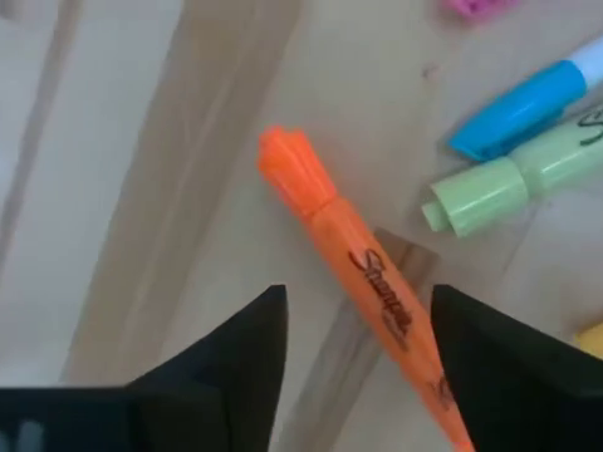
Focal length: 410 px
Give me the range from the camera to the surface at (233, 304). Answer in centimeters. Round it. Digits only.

14

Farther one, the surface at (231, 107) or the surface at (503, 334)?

surface at (231, 107)

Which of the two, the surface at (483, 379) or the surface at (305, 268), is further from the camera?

surface at (305, 268)

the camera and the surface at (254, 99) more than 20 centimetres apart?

No

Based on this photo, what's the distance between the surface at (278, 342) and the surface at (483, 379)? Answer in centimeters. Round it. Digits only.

4

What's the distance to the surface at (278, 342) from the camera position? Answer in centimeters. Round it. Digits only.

9

